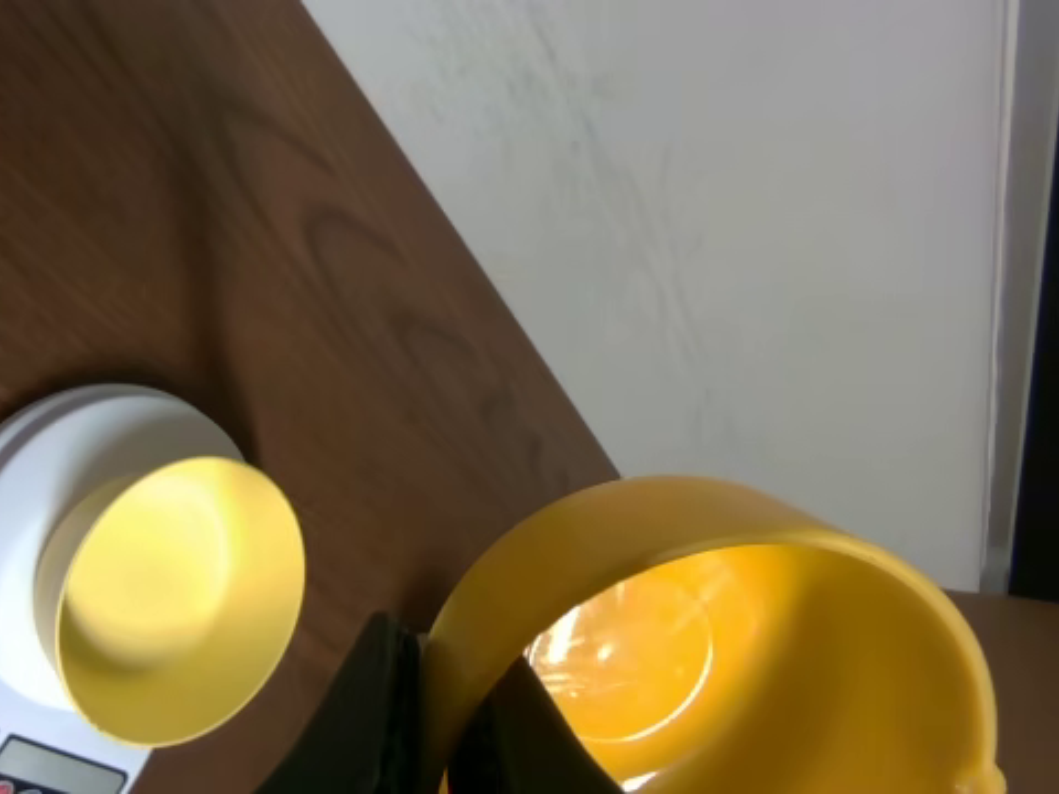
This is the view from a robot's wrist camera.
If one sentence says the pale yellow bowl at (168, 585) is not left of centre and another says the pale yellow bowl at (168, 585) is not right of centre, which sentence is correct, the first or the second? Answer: The second.
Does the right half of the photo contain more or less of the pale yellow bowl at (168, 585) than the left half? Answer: Less.
